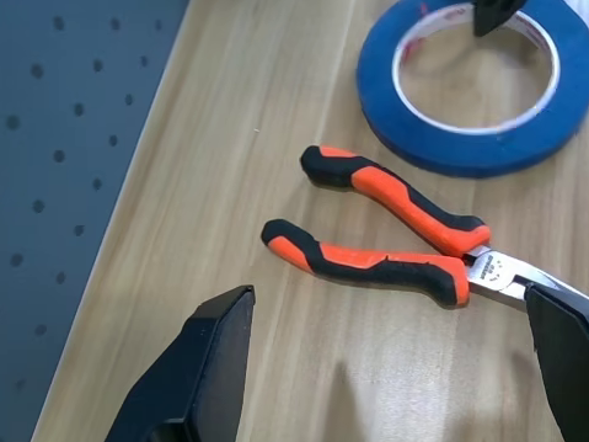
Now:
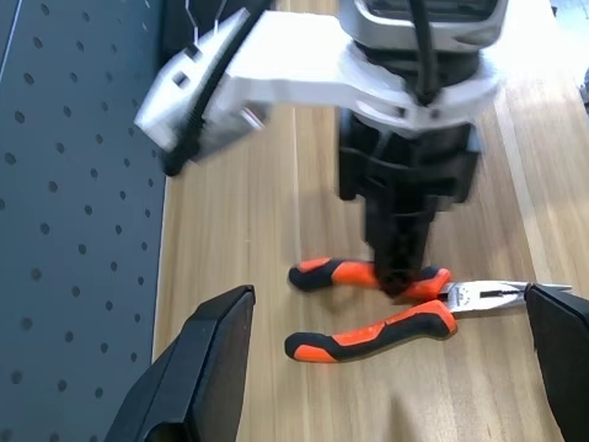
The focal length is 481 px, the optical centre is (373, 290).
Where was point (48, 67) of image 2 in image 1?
out of view
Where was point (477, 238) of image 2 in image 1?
[539, 204]
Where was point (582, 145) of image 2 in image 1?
out of view
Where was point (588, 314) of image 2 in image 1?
on the gripper
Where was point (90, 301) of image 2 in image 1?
[29, 140]
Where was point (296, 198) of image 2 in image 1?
[330, 94]
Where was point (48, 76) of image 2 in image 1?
out of view
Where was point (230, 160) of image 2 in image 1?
[263, 27]
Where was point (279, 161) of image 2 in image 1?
[322, 44]
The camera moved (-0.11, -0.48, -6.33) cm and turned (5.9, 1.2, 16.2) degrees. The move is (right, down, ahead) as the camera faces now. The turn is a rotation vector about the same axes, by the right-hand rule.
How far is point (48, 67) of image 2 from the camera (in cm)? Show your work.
Match in image 1: out of view, so can't triangulate
Depth: about 25.7 cm
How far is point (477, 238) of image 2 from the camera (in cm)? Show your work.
Match in image 1: (539, 204)
Lens distortion: small
Without the rotation = (539, 204) rotated by (-5.9, -1.2, -16.2) degrees = (502, 214)
Disparity in x = 502 - 477 = 25 px
Pixels from centre = 502 - 373 = 129 px
Depth = (focal length * move right - pixels from centre * move ahead) / disparity = (481 * (-0.11) - 129 * (-6.33)) / 25 = (-52.91 - (-816.57)) / 25 = 763.66 / 25 = 30.5 cm
